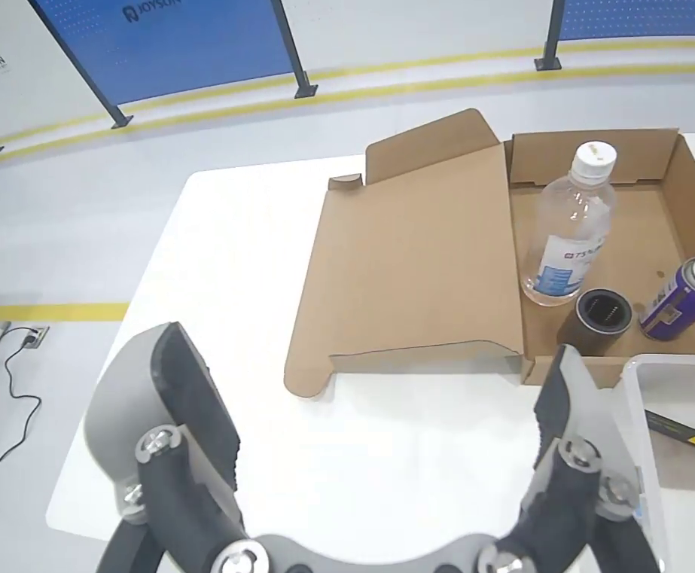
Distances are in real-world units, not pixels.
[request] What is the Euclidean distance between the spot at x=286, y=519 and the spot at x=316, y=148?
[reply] About 79.4 inches
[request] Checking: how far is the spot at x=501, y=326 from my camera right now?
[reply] About 13.4 inches
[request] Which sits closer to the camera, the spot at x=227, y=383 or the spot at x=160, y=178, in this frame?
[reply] The spot at x=227, y=383
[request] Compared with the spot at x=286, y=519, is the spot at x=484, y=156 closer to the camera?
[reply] Nope
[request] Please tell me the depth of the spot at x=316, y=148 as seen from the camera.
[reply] About 82.4 inches
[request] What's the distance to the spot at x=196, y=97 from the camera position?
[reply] About 106.6 inches
